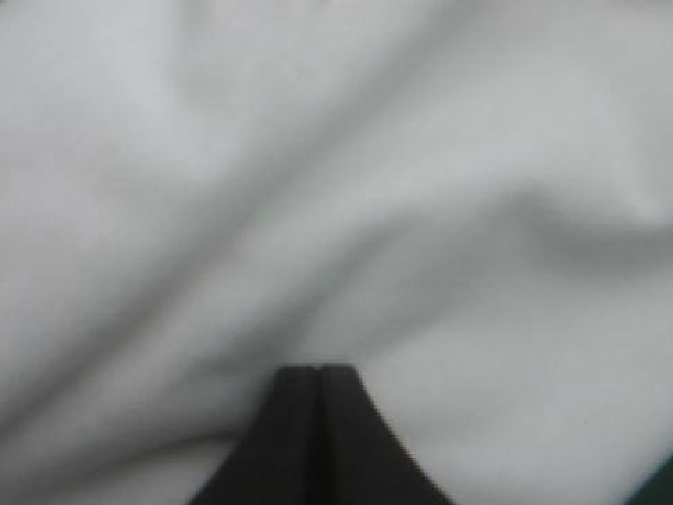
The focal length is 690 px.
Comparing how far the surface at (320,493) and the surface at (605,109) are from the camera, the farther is the surface at (605,109).
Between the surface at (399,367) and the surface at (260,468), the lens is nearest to the surface at (260,468).
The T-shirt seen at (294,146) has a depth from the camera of 11.6 cm.
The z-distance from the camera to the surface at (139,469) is 12.0 cm.
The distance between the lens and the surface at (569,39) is 13.3 cm.
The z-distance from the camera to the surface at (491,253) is 12.9 cm.
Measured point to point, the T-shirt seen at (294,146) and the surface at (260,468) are 5.4 cm apart.
